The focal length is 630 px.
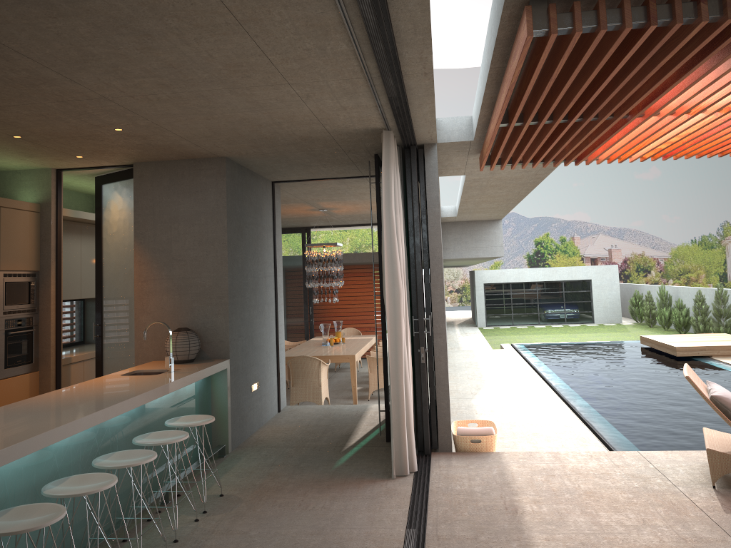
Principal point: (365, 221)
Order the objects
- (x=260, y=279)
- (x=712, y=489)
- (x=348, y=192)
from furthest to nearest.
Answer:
(x=348, y=192), (x=260, y=279), (x=712, y=489)

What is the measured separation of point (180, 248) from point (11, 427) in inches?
120

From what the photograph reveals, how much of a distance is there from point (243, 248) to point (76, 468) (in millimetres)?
3251

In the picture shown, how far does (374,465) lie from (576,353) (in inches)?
414

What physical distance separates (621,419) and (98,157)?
280 inches

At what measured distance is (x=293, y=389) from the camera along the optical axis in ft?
30.1

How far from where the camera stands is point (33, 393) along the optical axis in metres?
6.42

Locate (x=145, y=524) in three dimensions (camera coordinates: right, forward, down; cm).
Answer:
(-153, 440, 212)

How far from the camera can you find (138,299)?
255 inches

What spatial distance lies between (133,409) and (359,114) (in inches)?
111

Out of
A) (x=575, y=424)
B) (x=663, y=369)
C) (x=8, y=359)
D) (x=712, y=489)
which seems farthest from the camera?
(x=663, y=369)

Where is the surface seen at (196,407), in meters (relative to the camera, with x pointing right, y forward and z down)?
(-1.56, 5.84, 1.72)

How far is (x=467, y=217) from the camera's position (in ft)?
48.1

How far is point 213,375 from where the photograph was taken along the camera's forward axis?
6221 mm

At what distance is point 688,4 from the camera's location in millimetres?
2927

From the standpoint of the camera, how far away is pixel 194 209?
647 cm

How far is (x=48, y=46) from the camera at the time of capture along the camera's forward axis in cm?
336

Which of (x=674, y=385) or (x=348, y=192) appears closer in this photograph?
(x=348, y=192)

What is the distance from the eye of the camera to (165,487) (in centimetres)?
485

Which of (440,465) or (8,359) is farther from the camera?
(8,359)

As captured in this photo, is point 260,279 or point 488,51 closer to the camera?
point 488,51

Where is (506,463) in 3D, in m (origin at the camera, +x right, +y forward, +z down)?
(1.24, 5.55, 2.13)

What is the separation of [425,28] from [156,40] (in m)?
1.42
